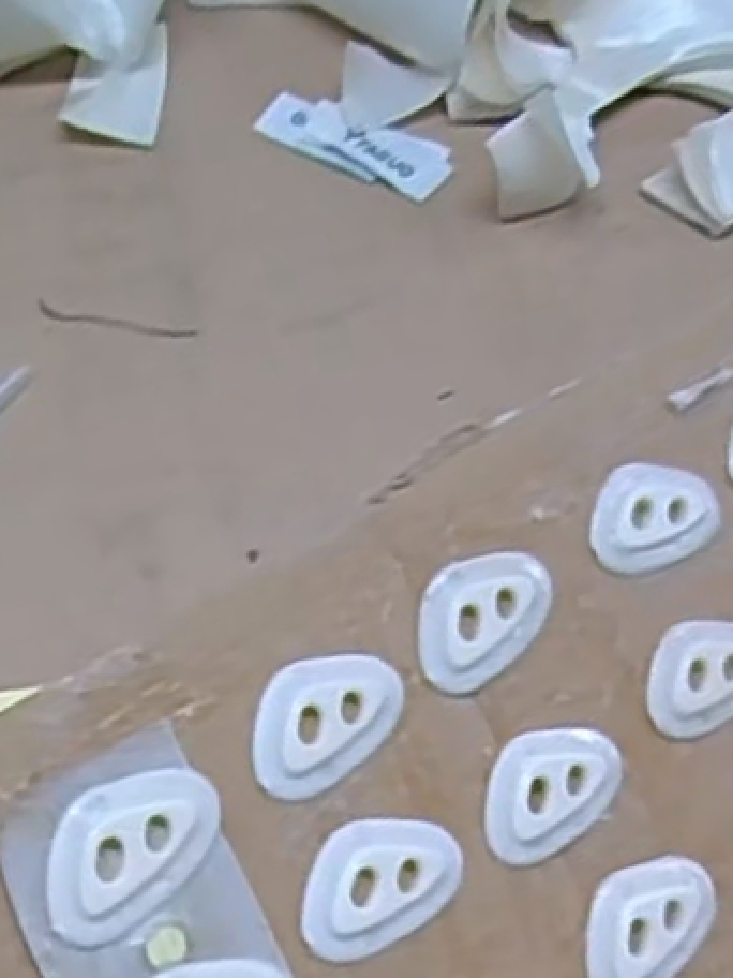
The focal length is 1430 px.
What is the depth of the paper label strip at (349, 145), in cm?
46.1
